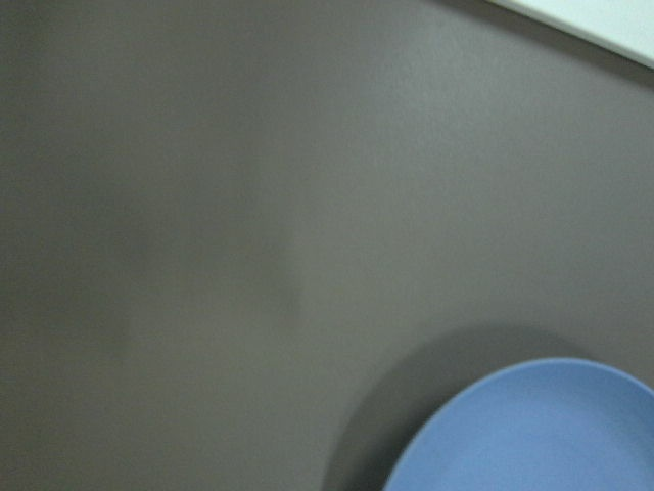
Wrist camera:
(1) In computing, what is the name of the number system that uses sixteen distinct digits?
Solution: Hexadecimal
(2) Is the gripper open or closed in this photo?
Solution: Cannot be determined; no gripper is visible
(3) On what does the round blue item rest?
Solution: It rests on a plain grey surface.
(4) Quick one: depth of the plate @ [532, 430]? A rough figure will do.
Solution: around 268 millimetres
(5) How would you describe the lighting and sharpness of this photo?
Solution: Dim, soft and slightly blurry
